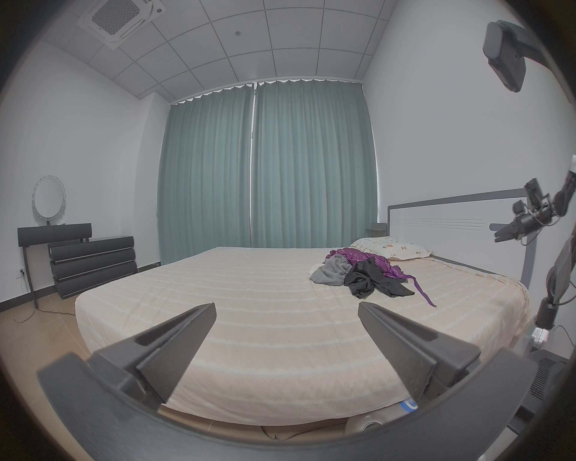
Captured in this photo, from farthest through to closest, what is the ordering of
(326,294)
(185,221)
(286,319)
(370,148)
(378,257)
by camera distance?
(185,221) → (370,148) → (378,257) → (326,294) → (286,319)

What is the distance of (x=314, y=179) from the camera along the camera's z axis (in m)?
1.922

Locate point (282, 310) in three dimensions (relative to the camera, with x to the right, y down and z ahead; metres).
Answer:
(-0.017, 0.265, 0.482)

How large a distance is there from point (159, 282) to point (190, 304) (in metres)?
0.313

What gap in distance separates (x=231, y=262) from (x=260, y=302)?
0.627 metres

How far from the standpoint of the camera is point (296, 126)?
1.879m

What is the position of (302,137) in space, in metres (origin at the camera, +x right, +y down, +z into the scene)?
(0.197, -1.240, 1.887)

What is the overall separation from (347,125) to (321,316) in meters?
2.343

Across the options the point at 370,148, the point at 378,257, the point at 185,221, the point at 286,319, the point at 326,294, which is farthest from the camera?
the point at 185,221

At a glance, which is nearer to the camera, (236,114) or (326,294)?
(326,294)

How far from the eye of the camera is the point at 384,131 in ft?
4.960

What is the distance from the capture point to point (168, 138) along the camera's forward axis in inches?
78.43

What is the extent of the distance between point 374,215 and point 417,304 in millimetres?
1726

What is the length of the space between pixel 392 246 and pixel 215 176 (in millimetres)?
2213

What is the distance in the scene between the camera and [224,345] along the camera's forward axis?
1.017 ft

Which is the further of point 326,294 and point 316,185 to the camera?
point 316,185

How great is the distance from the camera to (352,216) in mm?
1946

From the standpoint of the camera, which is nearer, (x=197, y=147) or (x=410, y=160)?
(x=410, y=160)

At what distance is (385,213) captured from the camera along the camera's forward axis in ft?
5.602

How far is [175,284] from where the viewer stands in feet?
2.054

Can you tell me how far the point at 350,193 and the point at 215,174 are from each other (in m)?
1.841

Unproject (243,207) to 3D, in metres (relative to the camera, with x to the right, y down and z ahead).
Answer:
(-0.580, -0.306, 1.997)

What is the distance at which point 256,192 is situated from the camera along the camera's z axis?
6.483 ft
